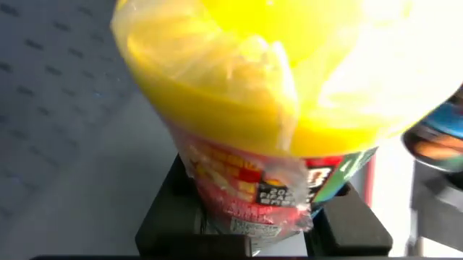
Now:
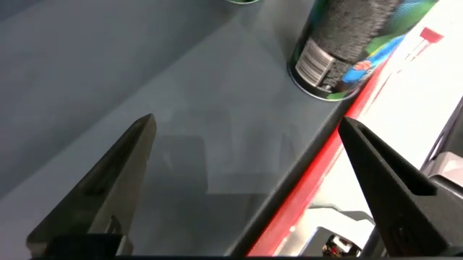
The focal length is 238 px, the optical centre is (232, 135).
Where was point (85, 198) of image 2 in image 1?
on the gripper
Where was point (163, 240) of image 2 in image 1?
out of view
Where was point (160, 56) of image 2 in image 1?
out of view
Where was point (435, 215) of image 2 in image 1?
on the gripper
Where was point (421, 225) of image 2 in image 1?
on the gripper
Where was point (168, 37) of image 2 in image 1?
out of view
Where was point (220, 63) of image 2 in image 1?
out of view
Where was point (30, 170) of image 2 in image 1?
out of view
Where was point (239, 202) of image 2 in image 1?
out of view
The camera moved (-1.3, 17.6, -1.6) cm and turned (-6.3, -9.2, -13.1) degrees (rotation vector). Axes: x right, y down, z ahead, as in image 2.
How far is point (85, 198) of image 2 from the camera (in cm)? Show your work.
Match in image 1: it moves with the camera, so can't triangulate
Depth by eye ≈ 7.5 cm
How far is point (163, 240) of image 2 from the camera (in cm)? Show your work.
Match in image 1: out of view, so can't triangulate
Depth by eye ≈ 14.6 cm
